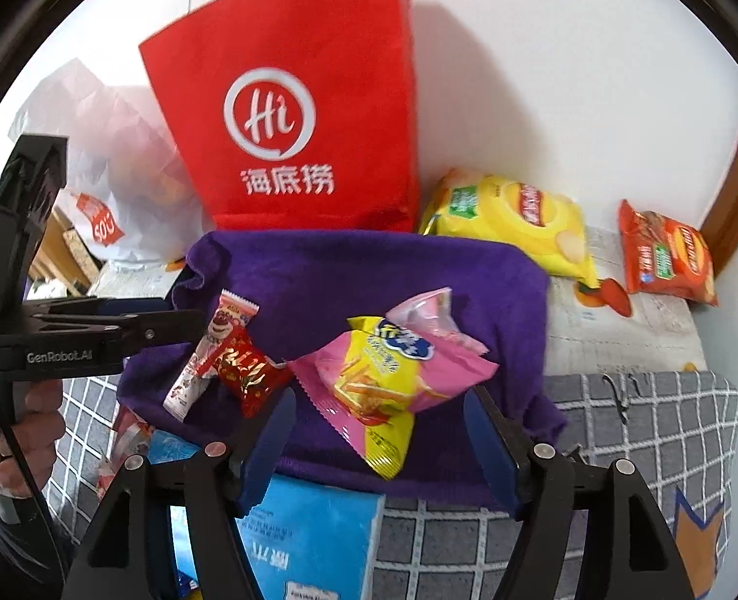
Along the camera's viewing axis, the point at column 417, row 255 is 10.5 in out.
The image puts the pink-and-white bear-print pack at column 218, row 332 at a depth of 9.1 in.
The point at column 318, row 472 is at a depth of 5.8 in.
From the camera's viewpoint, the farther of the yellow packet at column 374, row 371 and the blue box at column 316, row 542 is the yellow packet.
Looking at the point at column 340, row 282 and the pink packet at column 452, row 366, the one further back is the point at column 340, row 282.
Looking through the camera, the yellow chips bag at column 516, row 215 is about 10.3 in away.
